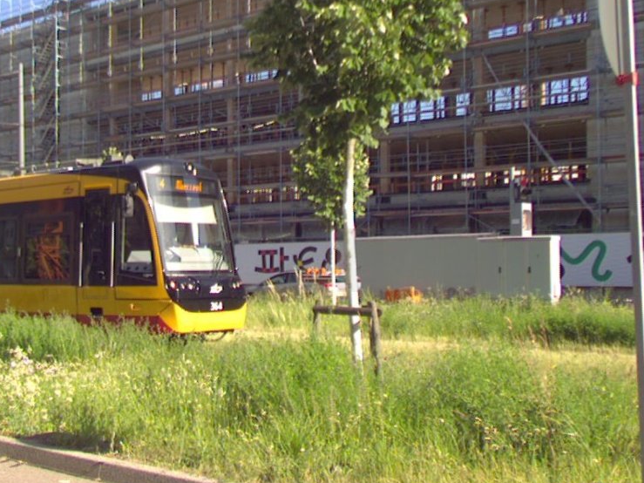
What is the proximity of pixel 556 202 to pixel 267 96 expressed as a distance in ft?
60.8

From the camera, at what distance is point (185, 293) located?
15.5m

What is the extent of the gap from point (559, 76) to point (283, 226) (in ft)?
56.1

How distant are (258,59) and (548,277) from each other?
696 inches

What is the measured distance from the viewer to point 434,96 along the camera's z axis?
348 inches

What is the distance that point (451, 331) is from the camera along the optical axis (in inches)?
709

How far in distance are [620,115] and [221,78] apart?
29.1 m

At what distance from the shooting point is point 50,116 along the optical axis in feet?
200

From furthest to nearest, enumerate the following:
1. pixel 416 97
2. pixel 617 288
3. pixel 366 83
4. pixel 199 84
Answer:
pixel 199 84
pixel 617 288
pixel 416 97
pixel 366 83

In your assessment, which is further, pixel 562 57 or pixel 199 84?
pixel 199 84

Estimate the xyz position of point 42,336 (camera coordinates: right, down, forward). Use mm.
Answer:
(-4182, 1380, 12547)

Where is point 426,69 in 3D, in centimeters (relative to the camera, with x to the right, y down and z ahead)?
(93, -153, 822)

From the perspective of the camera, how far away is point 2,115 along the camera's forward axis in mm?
67149

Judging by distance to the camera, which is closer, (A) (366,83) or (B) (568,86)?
(A) (366,83)

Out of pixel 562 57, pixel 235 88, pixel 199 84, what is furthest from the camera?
pixel 199 84

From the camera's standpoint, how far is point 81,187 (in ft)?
50.8

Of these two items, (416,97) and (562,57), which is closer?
(416,97)

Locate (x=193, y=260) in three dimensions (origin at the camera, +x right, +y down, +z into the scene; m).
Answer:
(-2.49, 0.34, 16.50)

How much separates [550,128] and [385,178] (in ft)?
27.0

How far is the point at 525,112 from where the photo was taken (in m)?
44.4

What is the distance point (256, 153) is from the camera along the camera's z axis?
5111cm

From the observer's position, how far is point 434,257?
39119 mm

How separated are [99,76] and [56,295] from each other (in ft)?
163
